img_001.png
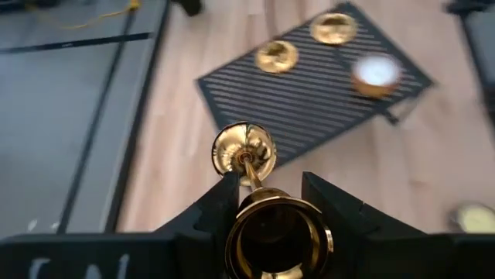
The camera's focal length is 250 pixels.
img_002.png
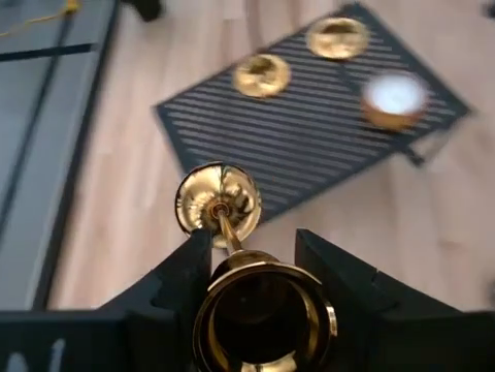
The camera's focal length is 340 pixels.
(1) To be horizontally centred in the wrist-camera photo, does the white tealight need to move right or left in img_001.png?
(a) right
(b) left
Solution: b
